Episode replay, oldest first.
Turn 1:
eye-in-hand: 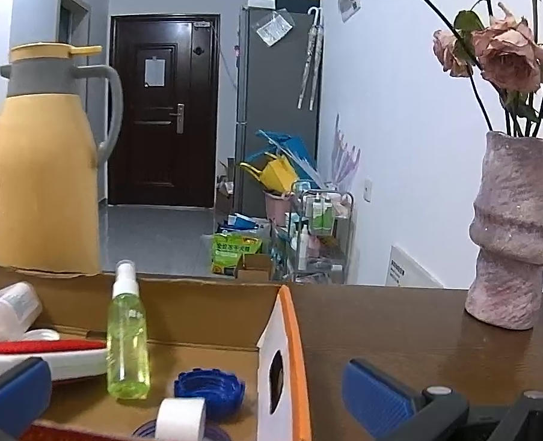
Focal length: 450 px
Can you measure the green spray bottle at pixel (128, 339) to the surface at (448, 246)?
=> Roughly 1.033 meters.
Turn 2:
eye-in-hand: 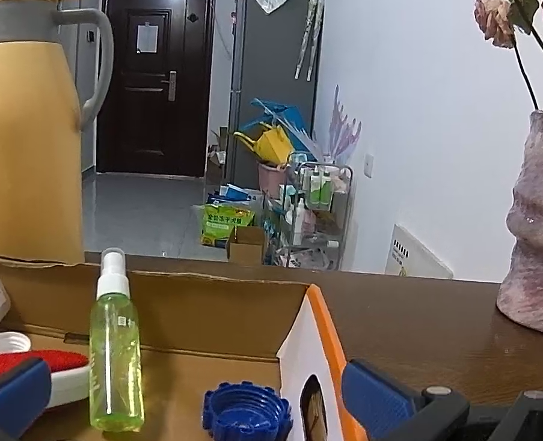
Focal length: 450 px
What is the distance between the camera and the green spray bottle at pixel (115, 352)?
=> Roughly 0.247 meters.
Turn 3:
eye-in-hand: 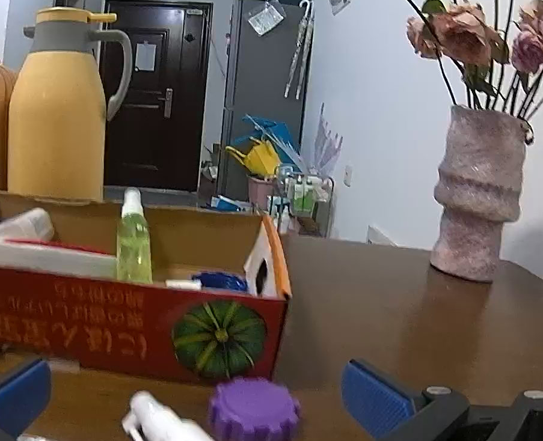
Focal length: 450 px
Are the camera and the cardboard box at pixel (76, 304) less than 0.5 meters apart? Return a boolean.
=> True
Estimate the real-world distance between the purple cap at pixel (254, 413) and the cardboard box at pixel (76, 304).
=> Roughly 0.129 meters.
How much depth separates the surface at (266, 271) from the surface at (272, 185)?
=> Roughly 2.143 meters.
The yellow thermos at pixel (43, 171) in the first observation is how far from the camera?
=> Roughly 0.454 meters.
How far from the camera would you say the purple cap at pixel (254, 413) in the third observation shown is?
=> Roughly 0.235 meters.
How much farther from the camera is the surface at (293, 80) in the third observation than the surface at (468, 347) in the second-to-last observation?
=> 2.645 meters.
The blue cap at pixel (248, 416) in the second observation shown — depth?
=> Roughly 0.248 meters.
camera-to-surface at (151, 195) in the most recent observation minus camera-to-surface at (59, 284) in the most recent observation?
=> Roughly 4.312 meters.
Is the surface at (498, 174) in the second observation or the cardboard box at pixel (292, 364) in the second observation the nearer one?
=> The cardboard box at pixel (292, 364) in the second observation.
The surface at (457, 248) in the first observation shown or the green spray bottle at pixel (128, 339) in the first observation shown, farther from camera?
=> The surface at (457, 248) in the first observation shown.
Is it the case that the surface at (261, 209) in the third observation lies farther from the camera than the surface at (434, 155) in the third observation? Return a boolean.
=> True
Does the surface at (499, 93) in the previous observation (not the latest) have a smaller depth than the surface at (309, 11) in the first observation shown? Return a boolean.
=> True
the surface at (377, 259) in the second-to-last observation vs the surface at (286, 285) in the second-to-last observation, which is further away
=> The surface at (377, 259) in the second-to-last observation.
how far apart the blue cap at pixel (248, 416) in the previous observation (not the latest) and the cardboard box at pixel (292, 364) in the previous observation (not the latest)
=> Roughly 0.062 meters.
